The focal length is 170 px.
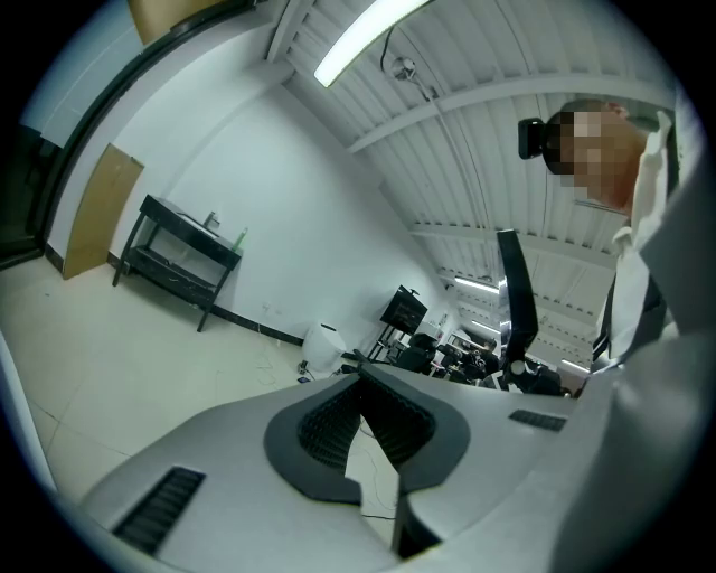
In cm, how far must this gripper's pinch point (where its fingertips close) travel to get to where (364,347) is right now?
333.6

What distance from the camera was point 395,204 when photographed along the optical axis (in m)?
2.72

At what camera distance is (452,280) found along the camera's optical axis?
3.96 metres

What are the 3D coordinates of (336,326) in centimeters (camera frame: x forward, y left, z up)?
(268.3, 38.1, -68.5)

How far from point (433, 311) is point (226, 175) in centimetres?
510.8

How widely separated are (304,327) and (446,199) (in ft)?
9.01

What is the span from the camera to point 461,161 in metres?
1.40

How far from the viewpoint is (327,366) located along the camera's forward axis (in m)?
2.02

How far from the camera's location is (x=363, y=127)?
166.6 cm

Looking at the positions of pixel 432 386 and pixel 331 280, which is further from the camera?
pixel 331 280

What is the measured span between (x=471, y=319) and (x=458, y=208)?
424.1 cm

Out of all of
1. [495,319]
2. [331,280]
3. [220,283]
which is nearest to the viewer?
[220,283]

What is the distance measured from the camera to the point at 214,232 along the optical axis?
1421mm

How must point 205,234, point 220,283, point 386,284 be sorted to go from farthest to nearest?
1. point 386,284
2. point 220,283
3. point 205,234

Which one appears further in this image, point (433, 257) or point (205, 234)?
point (433, 257)

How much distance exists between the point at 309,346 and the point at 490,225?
9.809ft

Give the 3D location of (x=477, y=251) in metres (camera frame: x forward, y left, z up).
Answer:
(2.655, -2.104, 0.590)

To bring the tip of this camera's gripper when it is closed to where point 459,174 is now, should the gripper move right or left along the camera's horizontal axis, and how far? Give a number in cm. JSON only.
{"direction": "right", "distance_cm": 115.3}

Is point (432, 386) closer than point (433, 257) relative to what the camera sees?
Yes

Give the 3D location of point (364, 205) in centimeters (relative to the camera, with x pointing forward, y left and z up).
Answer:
(237.5, -6.6, 117.0)

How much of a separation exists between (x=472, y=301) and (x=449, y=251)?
2419 mm

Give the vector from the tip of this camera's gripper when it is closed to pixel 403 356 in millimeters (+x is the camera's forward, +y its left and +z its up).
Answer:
(1186, -348, -538)

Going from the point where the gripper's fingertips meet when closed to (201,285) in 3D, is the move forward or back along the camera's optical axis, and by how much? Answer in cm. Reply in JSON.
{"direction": "forward", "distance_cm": 116.8}

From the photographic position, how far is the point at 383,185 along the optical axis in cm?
245.8

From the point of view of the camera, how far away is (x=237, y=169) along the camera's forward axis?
1.36m

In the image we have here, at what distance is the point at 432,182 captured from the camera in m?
1.98

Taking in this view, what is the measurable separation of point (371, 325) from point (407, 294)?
34.97 inches
